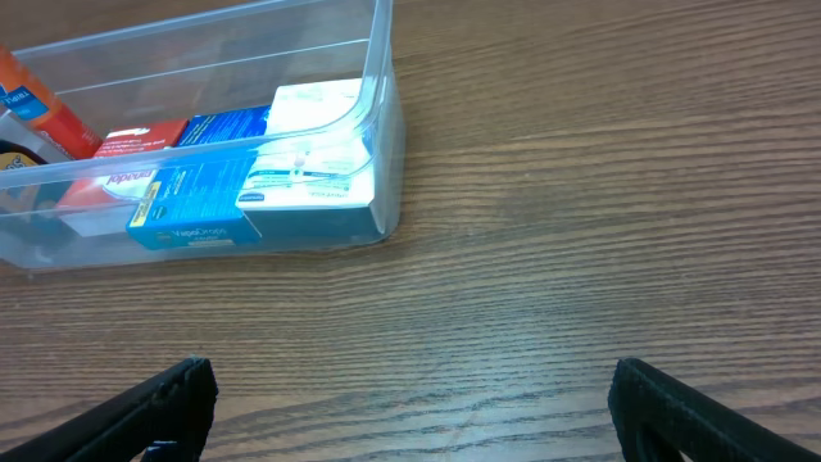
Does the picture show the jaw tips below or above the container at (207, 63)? Below.
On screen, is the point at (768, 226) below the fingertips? No.
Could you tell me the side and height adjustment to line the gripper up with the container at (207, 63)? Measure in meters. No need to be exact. Left by 0.14 m, up by 0.06 m.
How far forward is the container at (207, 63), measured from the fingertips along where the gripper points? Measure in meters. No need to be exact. 0.24 m.
